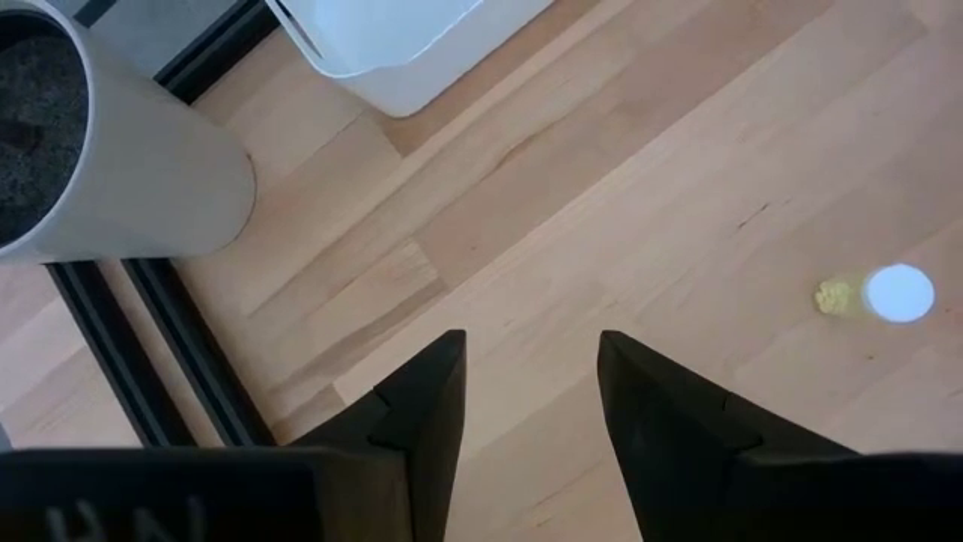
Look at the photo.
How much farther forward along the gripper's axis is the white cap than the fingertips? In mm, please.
111
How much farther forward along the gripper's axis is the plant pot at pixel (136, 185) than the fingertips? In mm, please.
154
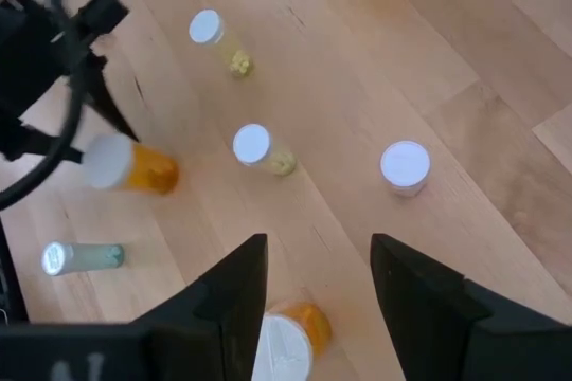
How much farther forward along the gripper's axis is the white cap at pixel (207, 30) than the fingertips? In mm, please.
180
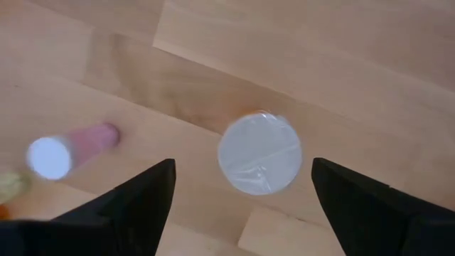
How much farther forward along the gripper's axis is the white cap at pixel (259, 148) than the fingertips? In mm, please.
15
